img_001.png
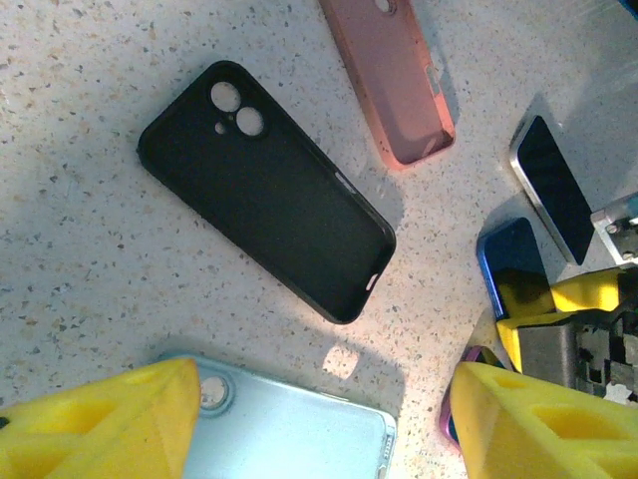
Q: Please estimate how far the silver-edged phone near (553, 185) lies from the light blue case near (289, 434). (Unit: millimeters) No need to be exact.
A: 327mm
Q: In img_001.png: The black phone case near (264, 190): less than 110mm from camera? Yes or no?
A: no
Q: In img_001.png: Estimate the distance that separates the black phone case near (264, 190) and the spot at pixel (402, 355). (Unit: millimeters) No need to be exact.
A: 139mm
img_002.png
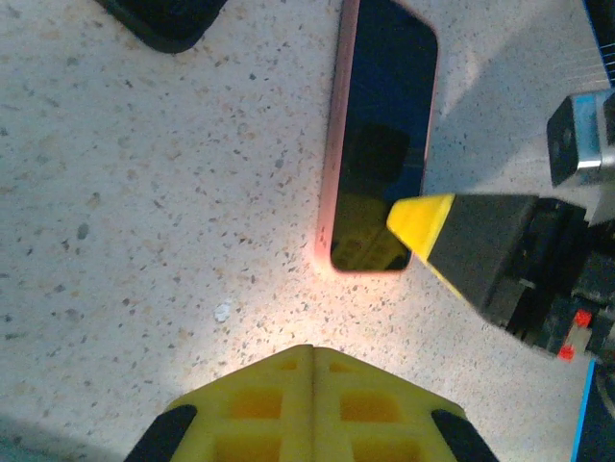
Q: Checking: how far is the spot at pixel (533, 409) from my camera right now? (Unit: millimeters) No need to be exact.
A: 428mm
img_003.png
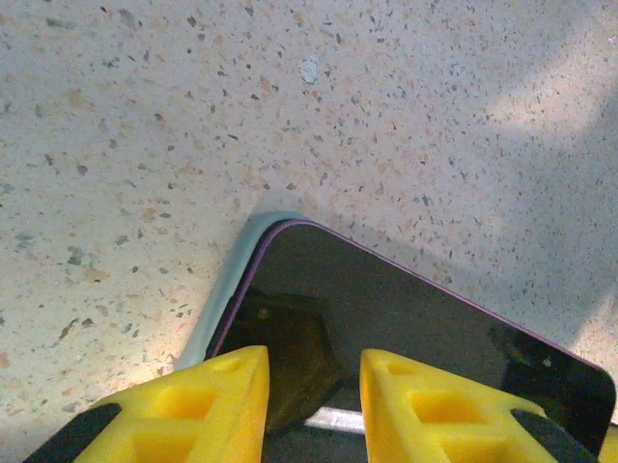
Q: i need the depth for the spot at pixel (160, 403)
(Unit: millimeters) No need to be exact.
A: 67mm
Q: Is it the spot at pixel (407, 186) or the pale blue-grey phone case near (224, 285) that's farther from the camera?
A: the spot at pixel (407, 186)
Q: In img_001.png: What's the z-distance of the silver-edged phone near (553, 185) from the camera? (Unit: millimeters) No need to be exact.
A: 366mm
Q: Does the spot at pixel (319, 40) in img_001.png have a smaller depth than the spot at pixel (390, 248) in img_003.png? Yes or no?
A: no
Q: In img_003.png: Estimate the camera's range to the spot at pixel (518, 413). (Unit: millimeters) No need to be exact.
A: 61mm
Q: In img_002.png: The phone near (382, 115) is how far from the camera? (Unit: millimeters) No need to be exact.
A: 201mm
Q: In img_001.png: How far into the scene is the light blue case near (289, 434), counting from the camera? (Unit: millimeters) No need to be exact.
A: 202mm
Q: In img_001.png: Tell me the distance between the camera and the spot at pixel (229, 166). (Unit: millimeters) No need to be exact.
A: 202mm
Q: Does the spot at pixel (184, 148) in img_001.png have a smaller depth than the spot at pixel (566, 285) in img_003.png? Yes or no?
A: yes
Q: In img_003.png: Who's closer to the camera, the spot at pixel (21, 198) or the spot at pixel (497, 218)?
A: the spot at pixel (21, 198)
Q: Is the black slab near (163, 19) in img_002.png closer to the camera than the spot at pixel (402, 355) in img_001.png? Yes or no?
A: yes
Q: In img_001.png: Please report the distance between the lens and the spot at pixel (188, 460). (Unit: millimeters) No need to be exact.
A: 175mm
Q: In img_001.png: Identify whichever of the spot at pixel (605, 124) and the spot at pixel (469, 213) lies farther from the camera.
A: the spot at pixel (605, 124)
